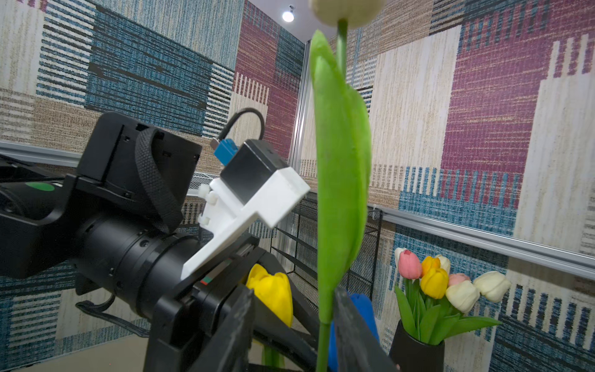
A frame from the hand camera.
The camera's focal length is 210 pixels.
Operator: is the yellow tulip at pixel x=273, y=296 behind the spot at pixel x=396, y=182 depth-wise
Yes or no?
Robot: No
Operator: Say whether the spot at pixel x=215, y=98 sits closer to the lens than the spot at pixel x=425, y=268 does. Yes or no?
Robot: No
Operator: Say which is more distant from the camera: the spot at pixel x=351, y=315 or the spot at pixel x=409, y=198.
Robot: The spot at pixel x=409, y=198
Operator: At what distance from the camera does the spot at pixel x=465, y=124 appear? Round it.
Robot: Approximately 18 inches
Operator: Work out how far the spot at pixel x=312, y=68 is from the camera's viewpoint. Round it.
Robot: Approximately 3 inches
